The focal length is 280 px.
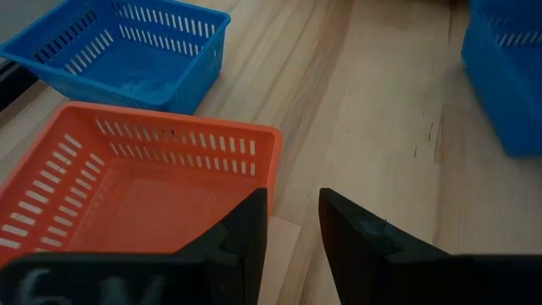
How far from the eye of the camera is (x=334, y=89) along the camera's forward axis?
0.273 metres

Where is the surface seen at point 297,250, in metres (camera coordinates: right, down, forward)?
(0.017, 0.067, 0.193)

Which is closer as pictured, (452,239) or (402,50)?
(452,239)

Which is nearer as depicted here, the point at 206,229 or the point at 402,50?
the point at 206,229

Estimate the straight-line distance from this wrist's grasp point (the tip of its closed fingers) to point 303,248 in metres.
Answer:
0.097

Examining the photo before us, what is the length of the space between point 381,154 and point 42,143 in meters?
0.247

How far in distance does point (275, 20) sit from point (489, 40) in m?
0.218

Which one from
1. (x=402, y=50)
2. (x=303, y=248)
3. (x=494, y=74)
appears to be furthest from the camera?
(x=402, y=50)

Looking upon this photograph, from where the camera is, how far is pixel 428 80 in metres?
0.281

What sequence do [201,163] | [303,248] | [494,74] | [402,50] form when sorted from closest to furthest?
1. [303,248]
2. [201,163]
3. [494,74]
4. [402,50]

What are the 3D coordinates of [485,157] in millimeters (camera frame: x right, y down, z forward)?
(184, 2, 235)

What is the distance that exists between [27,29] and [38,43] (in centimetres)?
1.2

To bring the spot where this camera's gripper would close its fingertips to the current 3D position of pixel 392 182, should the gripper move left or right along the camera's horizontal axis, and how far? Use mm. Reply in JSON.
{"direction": "right", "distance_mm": 87}

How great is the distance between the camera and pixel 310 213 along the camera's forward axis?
207 millimetres

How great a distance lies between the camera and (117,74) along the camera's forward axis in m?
0.275

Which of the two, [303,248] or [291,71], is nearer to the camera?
[303,248]

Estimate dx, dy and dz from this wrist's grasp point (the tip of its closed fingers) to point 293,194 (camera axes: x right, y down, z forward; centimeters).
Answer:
(0.6, 1.2, 10.5)

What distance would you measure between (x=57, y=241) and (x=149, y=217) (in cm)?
5.8

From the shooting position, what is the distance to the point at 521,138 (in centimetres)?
21.6

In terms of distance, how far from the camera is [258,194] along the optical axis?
9.7 centimetres

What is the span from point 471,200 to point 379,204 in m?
0.074

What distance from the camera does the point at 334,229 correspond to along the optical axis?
3.45 inches

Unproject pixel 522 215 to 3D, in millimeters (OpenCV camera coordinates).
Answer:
(192, 47, 208)

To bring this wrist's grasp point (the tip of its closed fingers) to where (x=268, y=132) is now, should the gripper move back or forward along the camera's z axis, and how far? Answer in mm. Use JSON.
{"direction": "forward", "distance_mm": 64}

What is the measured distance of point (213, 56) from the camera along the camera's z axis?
0.245 meters

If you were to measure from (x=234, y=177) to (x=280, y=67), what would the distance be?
5.37 inches

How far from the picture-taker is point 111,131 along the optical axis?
0.652 feet
